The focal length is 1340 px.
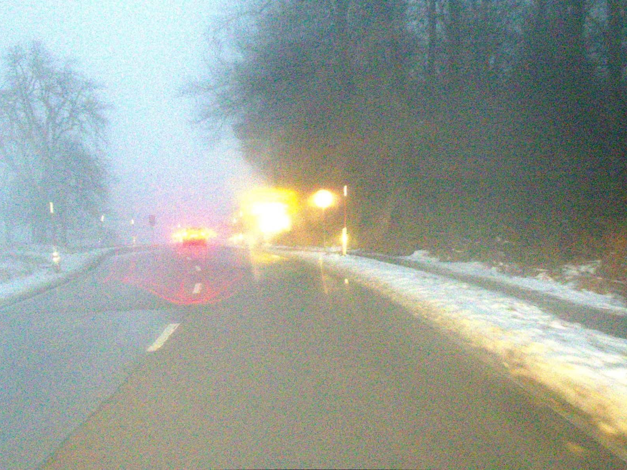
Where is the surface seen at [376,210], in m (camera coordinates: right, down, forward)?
(2.27, -0.86, 48.15)

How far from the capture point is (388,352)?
15.0 metres

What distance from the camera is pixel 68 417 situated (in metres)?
10.5

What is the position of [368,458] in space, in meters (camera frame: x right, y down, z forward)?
(0.35, 1.41, 8.54)

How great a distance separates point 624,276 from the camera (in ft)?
101

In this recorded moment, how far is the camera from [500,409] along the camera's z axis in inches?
420

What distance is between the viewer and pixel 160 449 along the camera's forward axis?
29.8 feet

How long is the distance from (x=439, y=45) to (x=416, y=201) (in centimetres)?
838

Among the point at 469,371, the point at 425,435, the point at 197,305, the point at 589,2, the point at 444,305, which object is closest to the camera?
the point at 425,435

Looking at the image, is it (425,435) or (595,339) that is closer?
(425,435)

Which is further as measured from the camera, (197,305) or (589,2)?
(589,2)

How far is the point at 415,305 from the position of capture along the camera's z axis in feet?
72.9

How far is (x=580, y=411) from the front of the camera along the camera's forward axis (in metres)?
10.4

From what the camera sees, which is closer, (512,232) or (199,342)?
(199,342)

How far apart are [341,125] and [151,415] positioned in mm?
48468

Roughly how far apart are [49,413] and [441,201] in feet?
119

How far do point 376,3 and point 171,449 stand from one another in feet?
132

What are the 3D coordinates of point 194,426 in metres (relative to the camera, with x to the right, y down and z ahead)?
(-0.89, 1.42, 10.01)

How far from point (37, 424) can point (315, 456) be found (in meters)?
2.66

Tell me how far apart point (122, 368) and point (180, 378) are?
976 millimetres

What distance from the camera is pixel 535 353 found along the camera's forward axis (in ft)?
44.8

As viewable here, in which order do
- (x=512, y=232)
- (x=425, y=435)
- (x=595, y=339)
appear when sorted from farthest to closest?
(x=512, y=232)
(x=595, y=339)
(x=425, y=435)

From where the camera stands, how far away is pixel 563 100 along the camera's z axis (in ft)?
137
